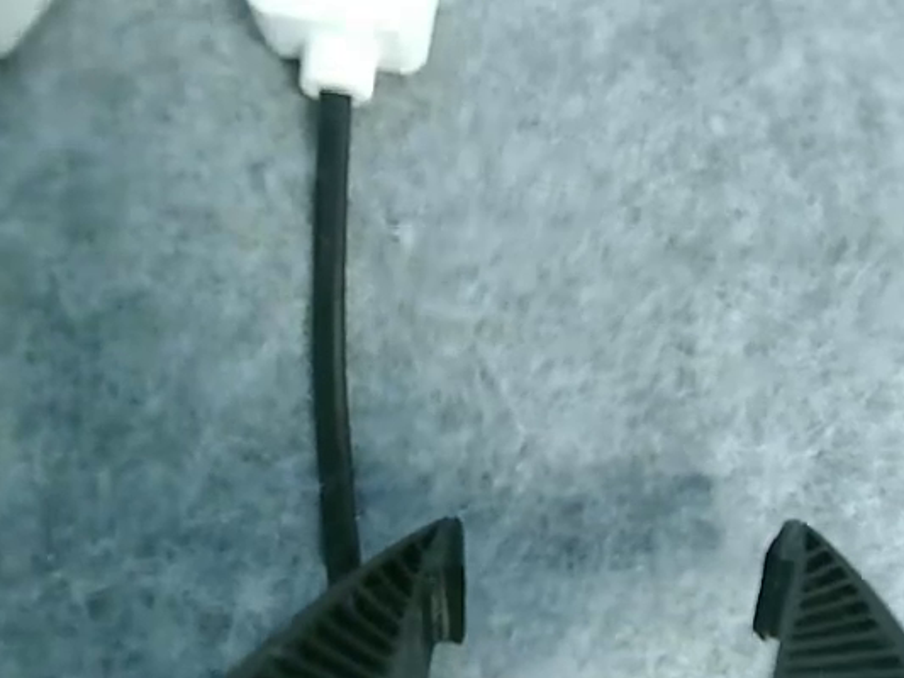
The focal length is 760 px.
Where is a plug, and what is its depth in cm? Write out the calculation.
Position in the image: (348, 33)
Edge pixels: (268, 43), (429, 43)
Span in the image = 429 - 268 = 161 px
Physical span ≈ 2.7 cm
Distance = focal length * physical span / span in the image = 760 * 2.7 / 161 = 12.7 cm
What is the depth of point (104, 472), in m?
0.123
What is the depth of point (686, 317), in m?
0.135
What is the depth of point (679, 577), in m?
0.132
